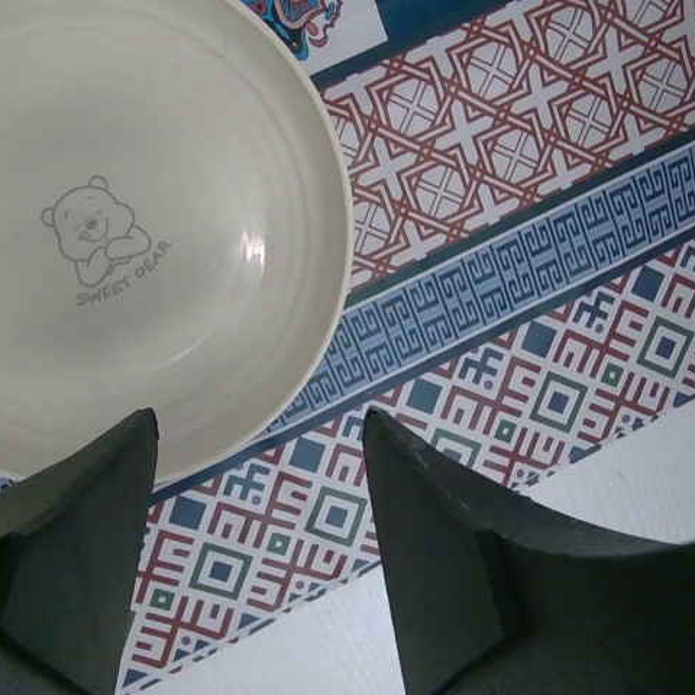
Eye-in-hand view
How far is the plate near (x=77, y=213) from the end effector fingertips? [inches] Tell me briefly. Around 5.1 in to the plate.
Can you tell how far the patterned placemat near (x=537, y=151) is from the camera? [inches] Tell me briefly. It's 9.9 in away.
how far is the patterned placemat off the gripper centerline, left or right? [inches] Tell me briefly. Should be 4.9 in right.
